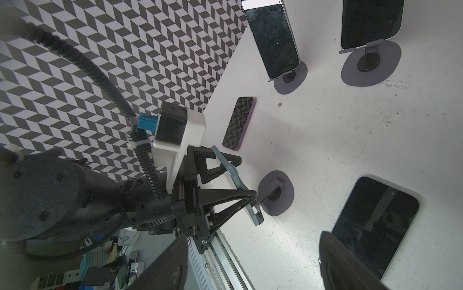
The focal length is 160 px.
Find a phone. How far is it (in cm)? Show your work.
Pixel: (266, 12)
Edges: (255, 40), (290, 28)
Apparent size = √((290 − 255)² + (40 − 28)²) = 37 px
Physical size ≈ 6.8 cm
Distance = focal length × physical size ÷ apparent size = 160 × 6.8 ÷ 37 = 29.4 cm
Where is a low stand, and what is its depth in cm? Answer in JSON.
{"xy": [290, 81], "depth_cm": 39.0}
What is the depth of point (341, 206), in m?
0.26
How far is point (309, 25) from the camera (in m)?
0.40
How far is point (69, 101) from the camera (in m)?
0.45
